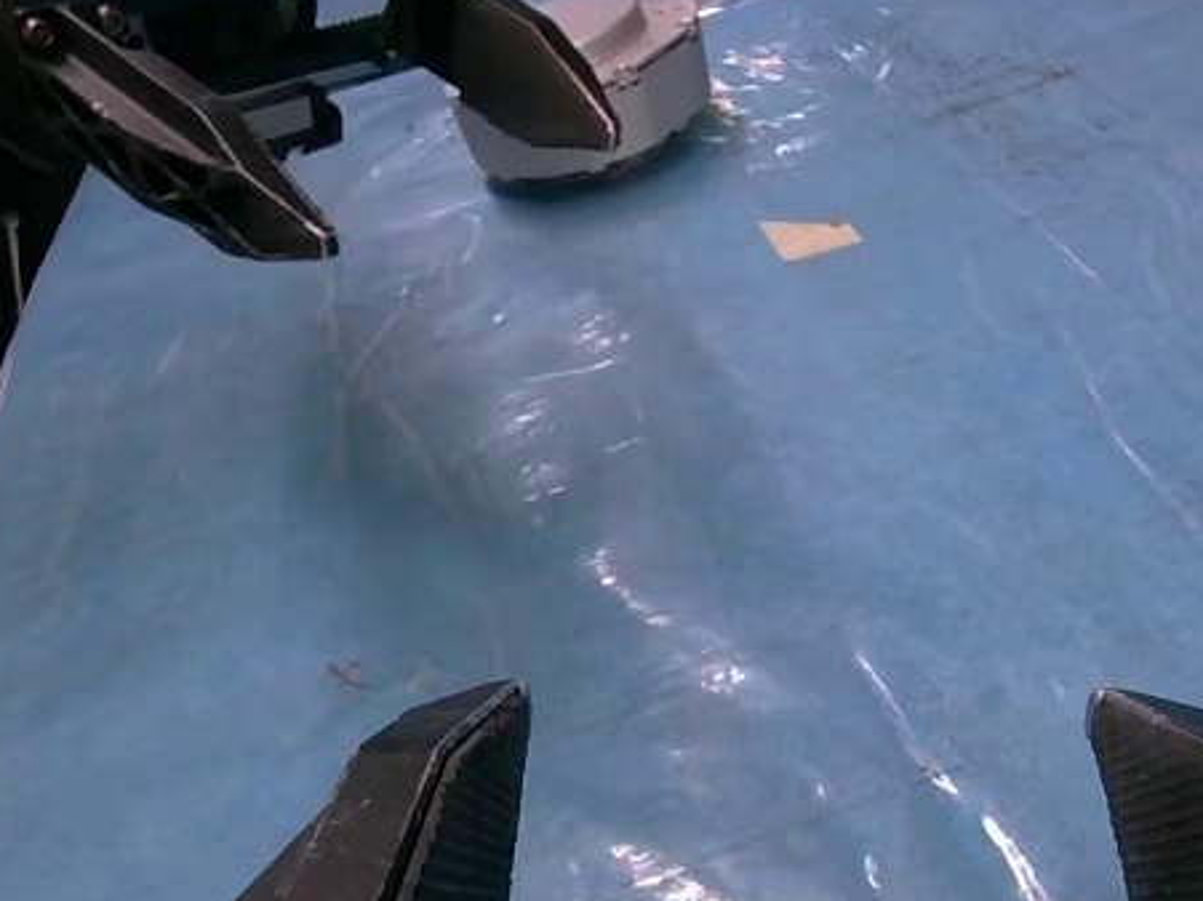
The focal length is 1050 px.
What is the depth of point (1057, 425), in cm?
24.9
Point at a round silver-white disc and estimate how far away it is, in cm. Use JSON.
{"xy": [668, 81], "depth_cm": 34.8}
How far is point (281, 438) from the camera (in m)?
0.317
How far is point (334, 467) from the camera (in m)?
0.300
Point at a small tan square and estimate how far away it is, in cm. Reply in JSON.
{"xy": [809, 238], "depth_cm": 32.5}
